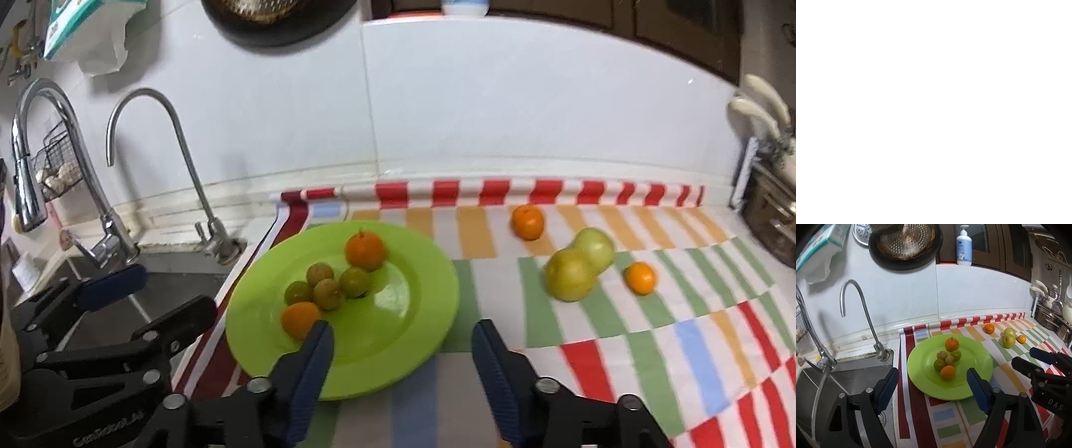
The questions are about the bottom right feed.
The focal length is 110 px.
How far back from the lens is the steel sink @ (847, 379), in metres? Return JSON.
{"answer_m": 0.257}
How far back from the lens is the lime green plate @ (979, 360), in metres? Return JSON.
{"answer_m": 0.262}
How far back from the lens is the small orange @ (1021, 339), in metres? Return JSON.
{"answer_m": 0.300}
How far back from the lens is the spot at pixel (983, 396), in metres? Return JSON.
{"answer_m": 0.068}
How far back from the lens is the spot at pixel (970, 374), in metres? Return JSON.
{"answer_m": 0.099}
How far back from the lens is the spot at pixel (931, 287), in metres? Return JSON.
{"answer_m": 0.329}
